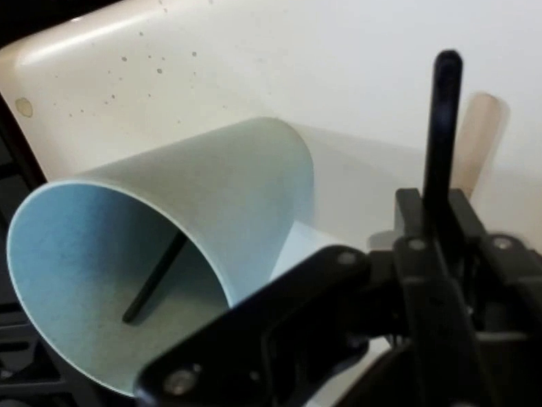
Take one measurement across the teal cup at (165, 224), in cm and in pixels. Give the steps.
True size ≈ 14.2 cm
Edges: (37, 330), (287, 124)
Size in pixels = √((287 − 37)² + (330 − 124)²) = 324 px
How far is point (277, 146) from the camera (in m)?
0.243
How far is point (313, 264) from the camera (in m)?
0.118
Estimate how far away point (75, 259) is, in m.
0.197
